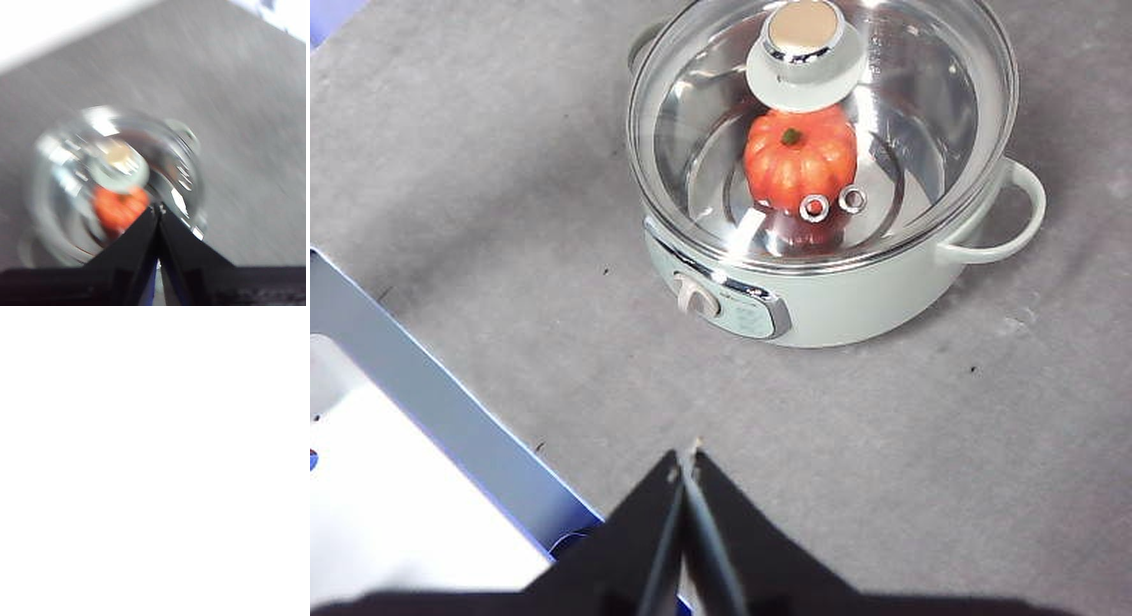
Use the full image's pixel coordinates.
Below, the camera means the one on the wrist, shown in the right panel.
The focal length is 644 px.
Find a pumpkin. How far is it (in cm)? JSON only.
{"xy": [794, 158], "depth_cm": 43.4}
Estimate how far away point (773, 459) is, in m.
0.471
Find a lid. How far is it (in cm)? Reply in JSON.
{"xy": [702, 101], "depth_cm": 49.6}
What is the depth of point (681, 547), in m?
0.118
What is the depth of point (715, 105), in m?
0.506
